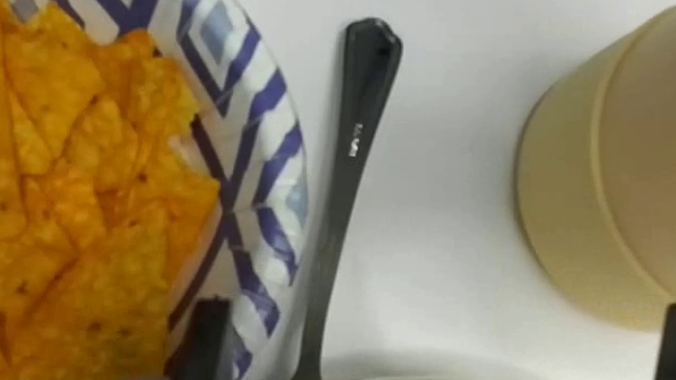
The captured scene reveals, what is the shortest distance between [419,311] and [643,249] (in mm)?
69

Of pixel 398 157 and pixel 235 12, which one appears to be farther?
pixel 398 157

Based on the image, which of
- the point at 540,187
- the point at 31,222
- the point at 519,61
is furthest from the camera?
the point at 519,61

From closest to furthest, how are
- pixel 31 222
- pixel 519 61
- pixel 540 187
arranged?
pixel 31 222 → pixel 540 187 → pixel 519 61

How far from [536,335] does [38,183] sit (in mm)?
159

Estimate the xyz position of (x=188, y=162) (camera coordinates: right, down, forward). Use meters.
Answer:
(-0.041, -0.008, 0.220)

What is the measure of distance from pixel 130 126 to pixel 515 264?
0.129 meters

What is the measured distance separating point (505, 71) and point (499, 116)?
16 mm

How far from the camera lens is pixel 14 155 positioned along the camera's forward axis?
0.655 feet

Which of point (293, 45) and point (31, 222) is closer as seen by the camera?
point (31, 222)

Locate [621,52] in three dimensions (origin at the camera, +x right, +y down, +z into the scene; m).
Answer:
(0.078, -0.037, 0.228)

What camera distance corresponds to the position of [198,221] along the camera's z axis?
8.53 inches

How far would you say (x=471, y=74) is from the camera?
270 mm

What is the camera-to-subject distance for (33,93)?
0.664 ft

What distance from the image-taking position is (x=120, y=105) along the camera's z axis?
0.214 metres

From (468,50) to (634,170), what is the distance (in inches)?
3.17

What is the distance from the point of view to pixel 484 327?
25.5cm

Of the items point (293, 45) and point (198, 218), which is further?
point (293, 45)

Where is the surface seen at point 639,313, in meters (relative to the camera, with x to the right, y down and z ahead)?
(0.088, 0.037, 0.240)

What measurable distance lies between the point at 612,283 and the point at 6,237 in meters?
0.168

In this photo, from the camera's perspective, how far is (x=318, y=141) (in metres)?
0.252

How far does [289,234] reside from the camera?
0.664ft

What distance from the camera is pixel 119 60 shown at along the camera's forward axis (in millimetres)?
215
